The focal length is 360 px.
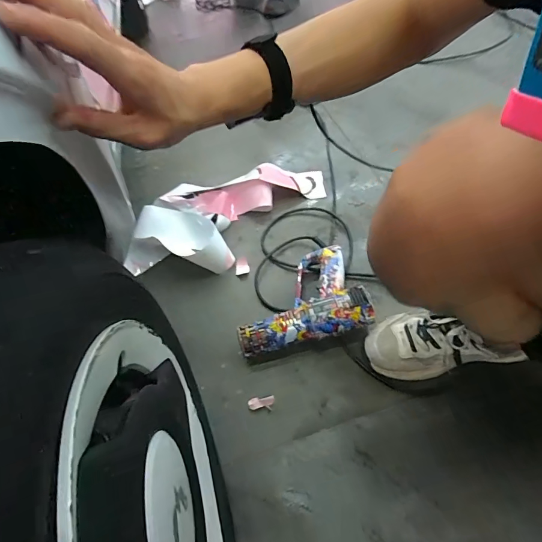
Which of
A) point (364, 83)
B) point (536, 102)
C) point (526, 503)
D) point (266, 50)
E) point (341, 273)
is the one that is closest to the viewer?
point (536, 102)

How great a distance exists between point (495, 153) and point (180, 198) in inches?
27.75

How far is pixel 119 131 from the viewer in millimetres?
277

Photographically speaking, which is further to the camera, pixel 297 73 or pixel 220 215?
pixel 220 215

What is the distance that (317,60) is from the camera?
350mm

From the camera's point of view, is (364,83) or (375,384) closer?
(364,83)

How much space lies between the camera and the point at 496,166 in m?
0.221

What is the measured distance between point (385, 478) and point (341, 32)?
54.5 cm

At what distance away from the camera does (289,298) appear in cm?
78.3

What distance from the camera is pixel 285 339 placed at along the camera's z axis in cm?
58.7

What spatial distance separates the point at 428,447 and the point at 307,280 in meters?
0.339

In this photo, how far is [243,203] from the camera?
80.4 centimetres

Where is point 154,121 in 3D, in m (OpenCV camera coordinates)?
(-0.090, -0.116, 0.281)

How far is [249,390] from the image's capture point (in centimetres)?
59.2

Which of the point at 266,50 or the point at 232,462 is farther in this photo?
the point at 232,462

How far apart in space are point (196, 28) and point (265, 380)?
1.469 metres

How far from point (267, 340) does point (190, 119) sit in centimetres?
38.0

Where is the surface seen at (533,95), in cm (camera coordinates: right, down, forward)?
(10.6, -7.1, 14.6)

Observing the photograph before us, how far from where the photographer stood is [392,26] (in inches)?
13.66

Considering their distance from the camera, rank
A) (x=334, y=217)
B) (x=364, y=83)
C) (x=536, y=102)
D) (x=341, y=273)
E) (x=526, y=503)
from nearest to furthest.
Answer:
(x=536, y=102), (x=364, y=83), (x=526, y=503), (x=341, y=273), (x=334, y=217)

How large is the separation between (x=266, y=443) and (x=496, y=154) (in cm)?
48.0

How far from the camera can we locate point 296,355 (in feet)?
2.034

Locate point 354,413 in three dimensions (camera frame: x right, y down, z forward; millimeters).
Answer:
(128, 217, 552)
